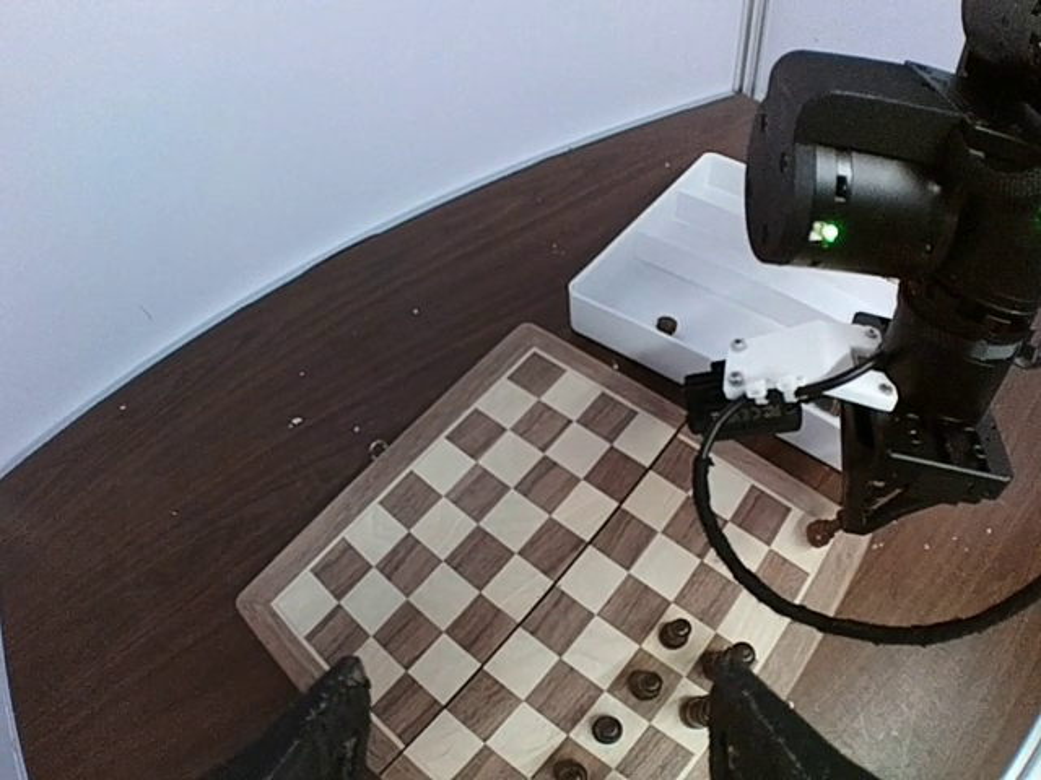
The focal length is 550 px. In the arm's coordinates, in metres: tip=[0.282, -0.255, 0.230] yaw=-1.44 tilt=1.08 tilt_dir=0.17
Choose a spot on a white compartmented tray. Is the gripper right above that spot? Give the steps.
White compartmented tray: pixel (680, 264)
Spot straight below the gripper: (568, 736)
Error right in the image ≈ 0.111 m
Error up in the image ≈ 0.371 m
Image right, in the arm's axes = (cos(yaw), sin(yaw)) = (cos(-1.44), sin(-1.44)) = (0.130, -0.991)
Image up, in the arm's axes = (-sin(yaw), cos(yaw)) = (0.991, 0.130)
Move = error right × image right + error up × image up = 0.111 × (0.130, -0.991) + 0.371 × (0.991, 0.130) = (0.382, -0.062) m
Target = tip + move = (0.282, -0.255) + (0.382, -0.062) = (0.664, -0.317) m
Length of the move = √(0.382² + (-0.062)²) = 0.387 m
Lined up (within 0.02 m)? 0.387 ≥ 0.02, so no
